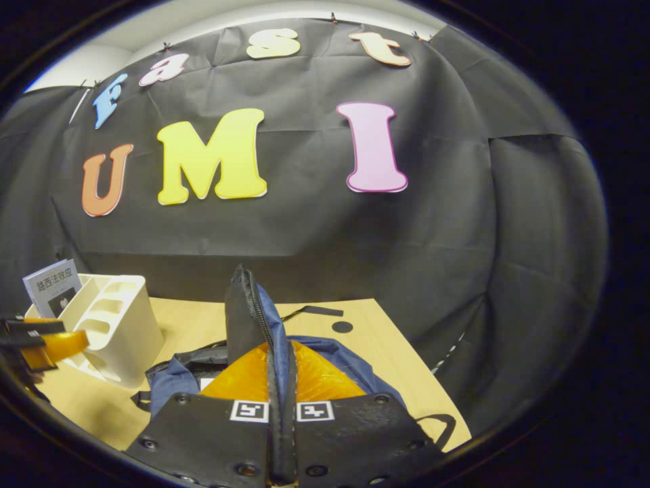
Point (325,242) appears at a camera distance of 60 cm.
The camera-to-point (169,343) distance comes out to 39 cm.
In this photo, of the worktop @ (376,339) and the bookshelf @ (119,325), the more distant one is the worktop.
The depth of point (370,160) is 53 cm.
